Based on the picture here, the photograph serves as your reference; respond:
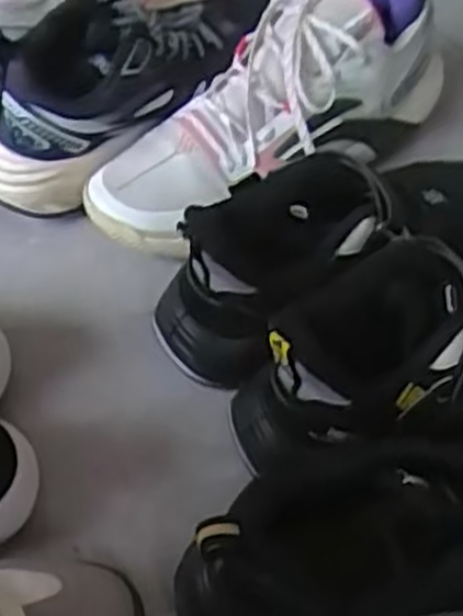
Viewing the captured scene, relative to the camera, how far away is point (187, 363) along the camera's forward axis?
564mm

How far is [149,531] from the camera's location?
0.51m

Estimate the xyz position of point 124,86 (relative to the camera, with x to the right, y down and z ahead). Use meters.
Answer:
(-0.073, -0.151, 0.611)

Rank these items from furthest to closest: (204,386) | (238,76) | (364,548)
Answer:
(238,76) → (204,386) → (364,548)

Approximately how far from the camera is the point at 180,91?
0.63 m

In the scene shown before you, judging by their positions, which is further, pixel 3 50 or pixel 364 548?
pixel 3 50

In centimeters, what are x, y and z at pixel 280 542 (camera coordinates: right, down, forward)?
(2.4, 11.3, 41.1)

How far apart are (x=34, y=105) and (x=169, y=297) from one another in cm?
15.3

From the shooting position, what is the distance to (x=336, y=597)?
0.41m

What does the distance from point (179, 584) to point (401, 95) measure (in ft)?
1.28

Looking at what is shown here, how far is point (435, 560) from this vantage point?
397 millimetres

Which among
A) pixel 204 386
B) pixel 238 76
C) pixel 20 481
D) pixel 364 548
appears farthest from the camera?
pixel 238 76

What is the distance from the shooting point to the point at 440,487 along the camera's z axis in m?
0.41

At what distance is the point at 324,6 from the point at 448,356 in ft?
0.91

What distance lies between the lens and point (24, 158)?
1.982 feet

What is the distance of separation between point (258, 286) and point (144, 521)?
0.511 feet

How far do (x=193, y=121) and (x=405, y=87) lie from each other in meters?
0.16

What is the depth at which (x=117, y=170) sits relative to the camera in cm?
61.8

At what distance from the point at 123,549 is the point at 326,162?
0.863 ft

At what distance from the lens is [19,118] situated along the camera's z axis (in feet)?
1.95

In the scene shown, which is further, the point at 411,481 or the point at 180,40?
the point at 180,40

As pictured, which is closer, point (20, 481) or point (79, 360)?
point (20, 481)

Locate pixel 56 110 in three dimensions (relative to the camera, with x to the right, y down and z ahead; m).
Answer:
(-0.116, -0.130, 0.588)
